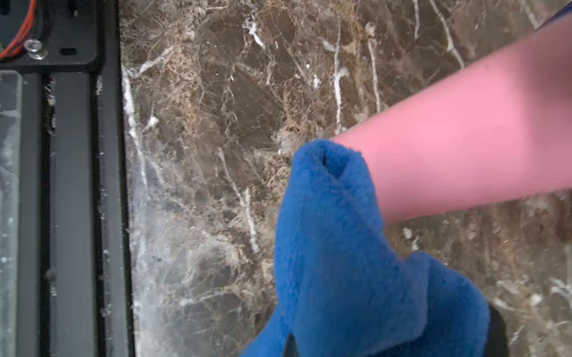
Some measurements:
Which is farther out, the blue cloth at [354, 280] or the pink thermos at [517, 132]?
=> The pink thermos
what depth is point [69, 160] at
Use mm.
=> 227 millimeters
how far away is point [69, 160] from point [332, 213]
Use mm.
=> 219 millimeters
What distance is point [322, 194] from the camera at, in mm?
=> 85 millimeters
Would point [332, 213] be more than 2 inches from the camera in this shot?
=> Yes
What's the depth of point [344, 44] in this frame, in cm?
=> 29.8 centimeters
